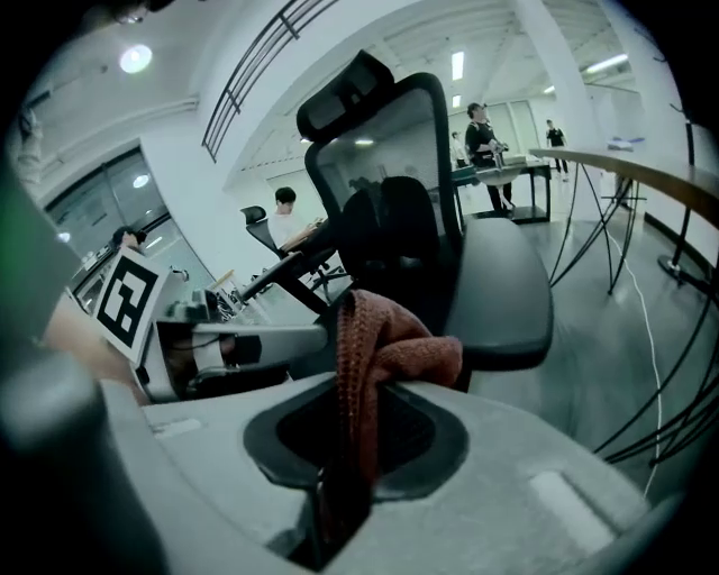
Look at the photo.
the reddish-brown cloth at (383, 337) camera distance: 4 in.
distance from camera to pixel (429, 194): 15 in.
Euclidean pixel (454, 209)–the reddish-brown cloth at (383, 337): 15 in.
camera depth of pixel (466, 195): 140 in.
